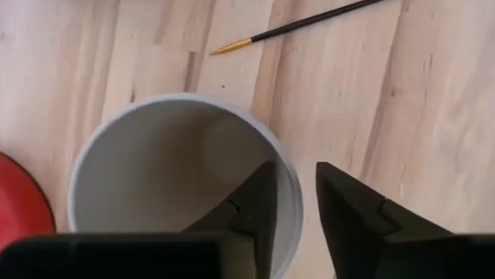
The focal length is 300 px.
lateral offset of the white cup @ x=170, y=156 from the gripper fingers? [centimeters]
6.8 centimeters left
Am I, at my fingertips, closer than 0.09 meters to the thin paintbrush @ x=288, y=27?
no
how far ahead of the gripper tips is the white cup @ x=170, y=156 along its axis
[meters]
0.056 meters
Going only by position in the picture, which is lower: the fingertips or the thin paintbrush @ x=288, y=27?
the fingertips
